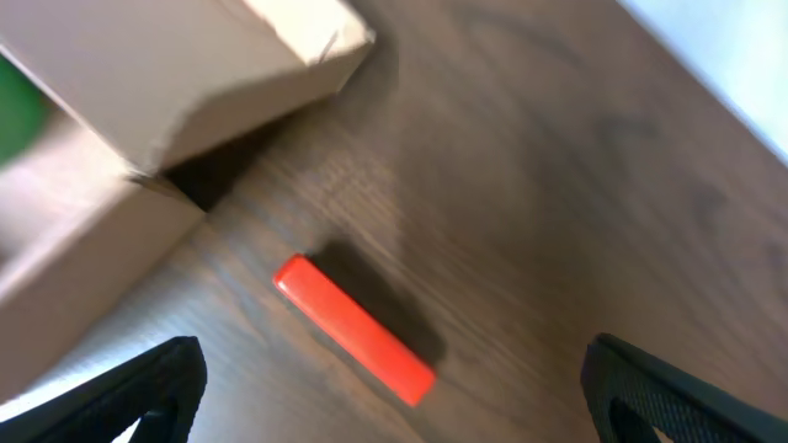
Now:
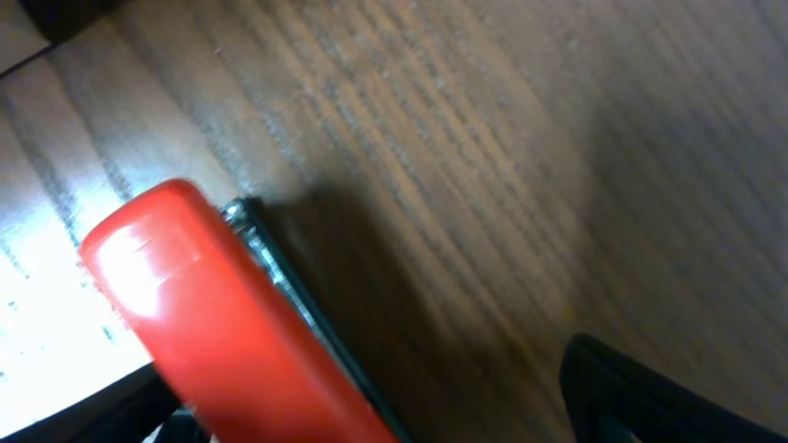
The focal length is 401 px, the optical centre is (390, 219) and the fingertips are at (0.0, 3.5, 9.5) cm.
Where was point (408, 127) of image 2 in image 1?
[360, 210]
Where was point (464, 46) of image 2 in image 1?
[374, 171]
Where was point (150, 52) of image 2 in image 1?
[246, 206]
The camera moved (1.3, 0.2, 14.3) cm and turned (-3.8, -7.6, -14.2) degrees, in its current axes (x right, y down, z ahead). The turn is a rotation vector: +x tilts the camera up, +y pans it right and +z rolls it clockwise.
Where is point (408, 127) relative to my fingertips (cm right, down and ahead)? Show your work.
Same point in image 1: (360, 210)
Lens distortion: small
With the camera's turn undone = (360, 210) rotated by (3.8, 7.6, 14.2) degrees = (419, 183)
Disparity in y = 183 − 127 = 56 px
Pixels from centre = 183 − 219 = -36 px
Depth = (focal length × move down − pixels from centre × move ahead) ÷ disparity = (401 × 0.2 − (-36) × 14.3) ÷ 56 = (80.2 − (-514.8)) ÷ 56 = 595 ÷ 56 = 10.6 cm
Right of the camera = (x − centre x) × depth ÷ focal length = (408 − 390) × 10.6 ÷ 401 = 0.5 cm
Down from the camera = (y − centre y) × depth ÷ focal length = (127 − 219) × 10.6 ÷ 401 = -2.4 cm
From the fingertips = (right, down, depth) − fingertips = (0.5, -2.4, 10.6) − (0.0, 3.5, 9.5) = (0.5, -5.9, 1.1) cm
If I closed now, would that point be between the fingertips? no
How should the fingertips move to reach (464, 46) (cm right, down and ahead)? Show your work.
Same point in image 1: (374, 171)
Lens distortion: small
With the camera's turn undone = (374, 171) rotated by (3.8, 7.6, 14.2) degrees = (443, 148)
Disparity in y = 148 − 46 = 102 px
Pixels from centre = 148 − 219 = -71 px
Depth = (focal length × move down − pixels from centre × move ahead) ÷ disparity = (401 × 0.2 − (-71) × 14.3) ÷ 102 = (80.2 − (-1015.3)) ÷ 102 = 1095.5 ÷ 102 = 10.7 cm
Right of the camera = (x − centre x) × depth ÷ focal length = (464 − 390) × 10.7 ÷ 401 = 2.0 cm
Down from the camera = (y − centre y) × depth ÷ focal length = (46 − 219) × 10.7 ÷ 401 = -4.6 cm
From the fingertips = (right, down, depth) − fingertips = (2.0, -4.6, 10.7) − (0.0, 3.5, 9.5) = (2.0, -8.1, 1.2) cm
If I closed now, would that point be between the fingertips? no
